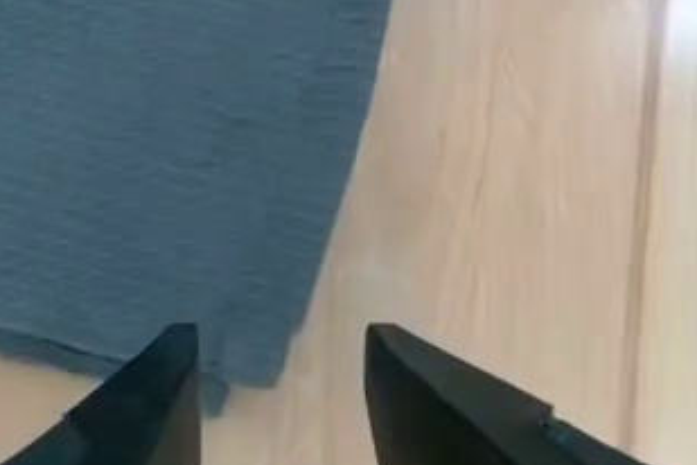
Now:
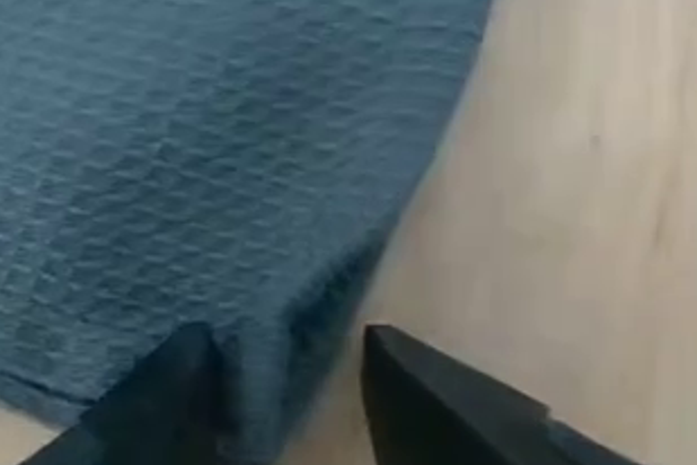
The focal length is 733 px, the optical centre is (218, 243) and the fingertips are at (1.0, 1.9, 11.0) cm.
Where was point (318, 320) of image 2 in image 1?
[286, 292]
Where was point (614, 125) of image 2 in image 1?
[453, 124]
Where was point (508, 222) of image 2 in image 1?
[394, 190]
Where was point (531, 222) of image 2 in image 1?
[407, 190]
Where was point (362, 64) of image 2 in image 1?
[293, 96]
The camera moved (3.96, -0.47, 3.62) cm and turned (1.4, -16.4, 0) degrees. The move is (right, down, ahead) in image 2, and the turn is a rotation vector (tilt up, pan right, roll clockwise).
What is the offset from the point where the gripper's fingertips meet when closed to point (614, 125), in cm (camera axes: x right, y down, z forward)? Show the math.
In image 1: (453, 124)
Lens distortion: small
Corrected for the turn = (453, 124) rotated by (-1.4, 16.4, 0) degrees = (714, 126)
Parallax in x = 714 - 614 = 100 px
Pixels from centre = 714 - 218 = 496 px
Depth = (focal length × move right - pixels from centre × move ahead) / parallax = (733 × 3.96 - 496 × 3.62) / 100 = (2902.68 - 1795.52) / 100 = 1107.16 / 100 = 11.1 cm
Right of the camera = (x - centre x) × depth / focal length = (614 - 218) × 11.1 / 733 = 6.0 cm
Down from the camera = (y - centre y) × depth / focal length = (125 - 243) × 11.1 / 733 = -1.8 cm
From the fingertips = (right, down, depth) - fingertips = (6.0, -1.8, 11.1) - (1.0, 1.9, 11.0) = (5.0, -3.7, 0.1) cm
Between the fingers? no
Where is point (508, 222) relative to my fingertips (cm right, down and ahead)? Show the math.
In image 1: (394, 190)
Lens distortion: small
Corrected for the turn = (394, 190) rotated by (-1.4, 16.4, 0) degrees = (639, 203)
Parallax in x = 639 - 508 = 131 px
Pixels from centre = 639 - 218 = 421 px
Depth = (focal length × move right - pixels from centre × move ahead) / parallax = (733 × 3.96 - 421 × 3.62) / 131 = (2902.68 - 1524.02) / 131 = 1378.66 / 131 = 10.5 cm
Right of the camera = (x - centre x) × depth / focal length = (508 - 218) × 10.5 / 733 = 4.2 cm
Down from the camera = (y - centre y) × depth / focal length = (222 - 243) × 10.5 / 733 = -0.3 cm
From the fingertips = (right, down, depth) - fingertips = (4.2, -0.3, 10.5) - (1.0, 1.9, 11.0) = (3.2, -2.2, -0.5) cm
Between the fingers? no
